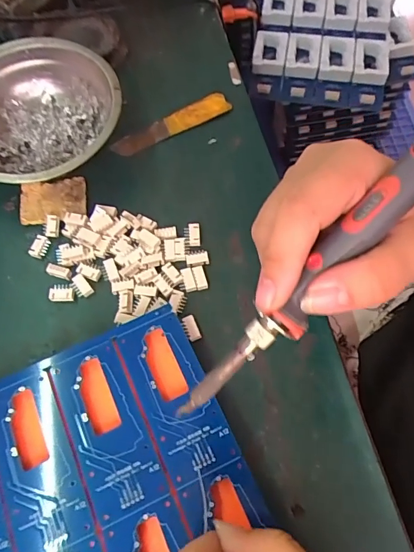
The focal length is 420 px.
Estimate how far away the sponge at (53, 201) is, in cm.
31.1
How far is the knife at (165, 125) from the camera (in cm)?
33.8
